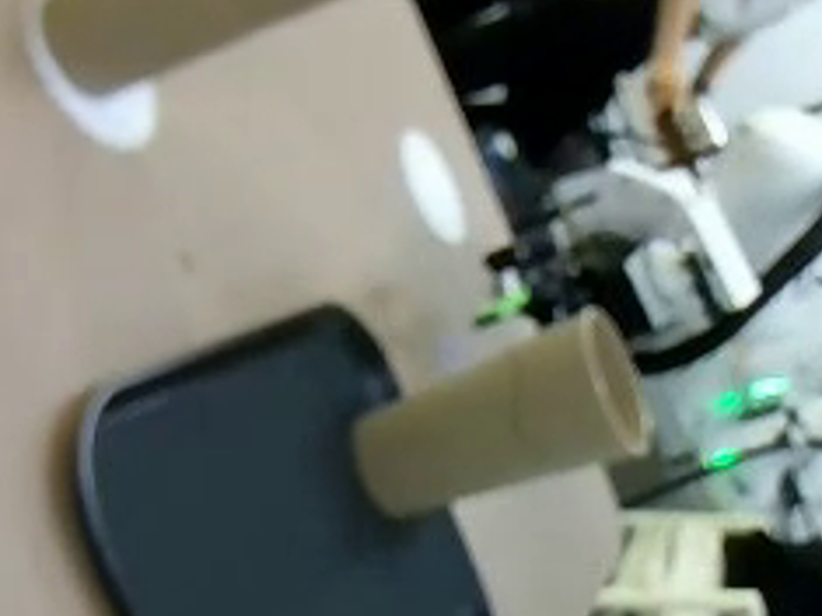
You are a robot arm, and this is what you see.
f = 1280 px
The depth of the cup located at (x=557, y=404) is 70 centimeters.
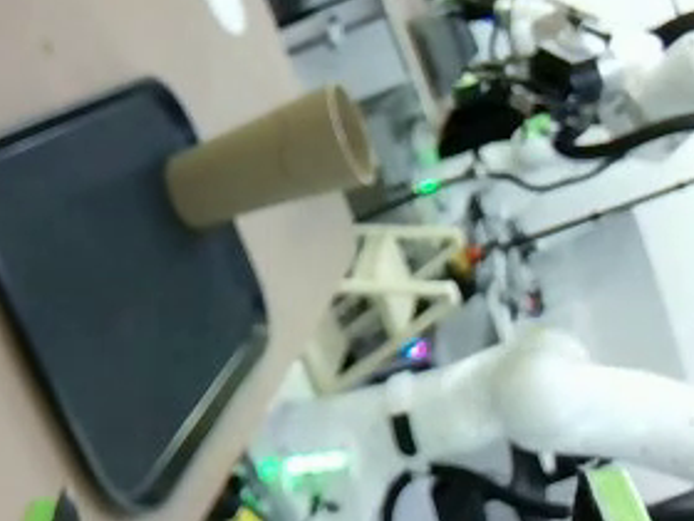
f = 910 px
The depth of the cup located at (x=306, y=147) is 70 centimeters.
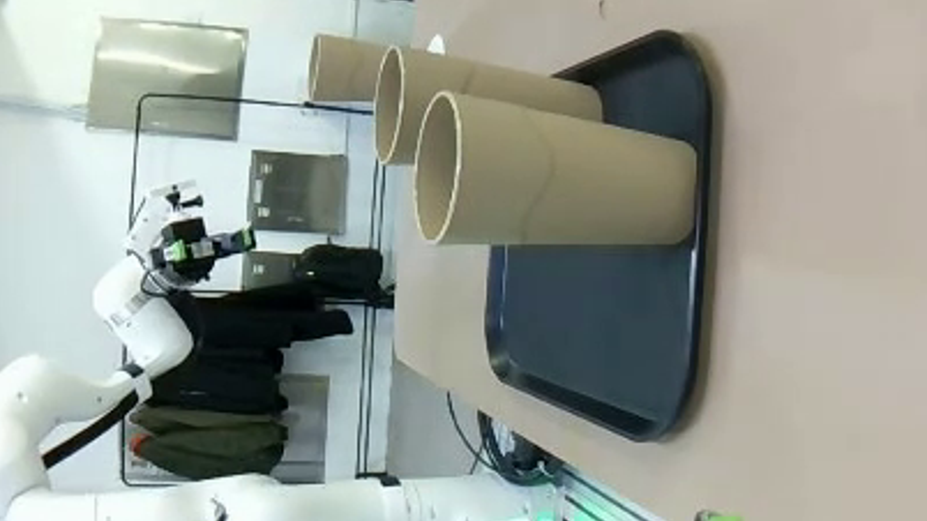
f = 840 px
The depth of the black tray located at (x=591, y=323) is 61 centimeters.
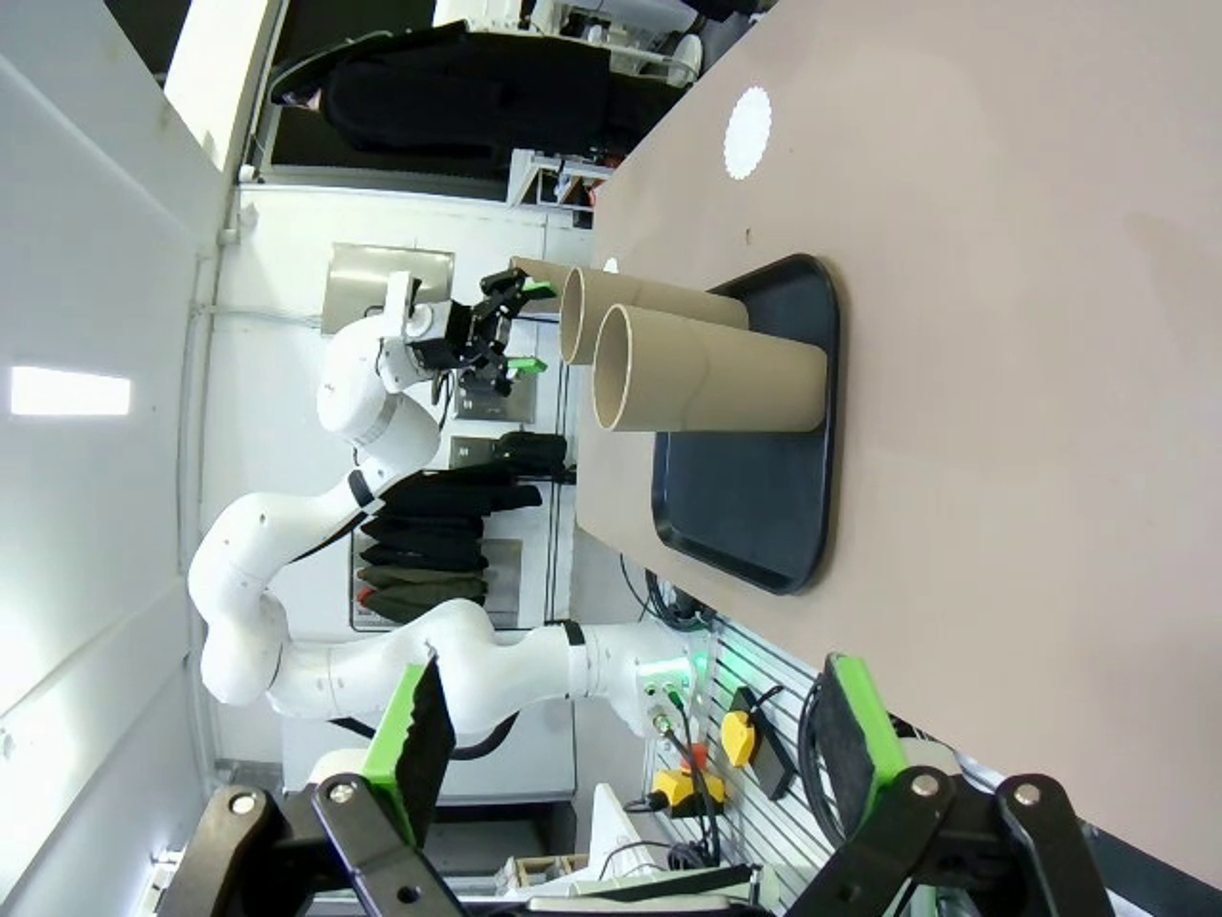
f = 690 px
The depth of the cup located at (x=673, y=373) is 43 centimeters.
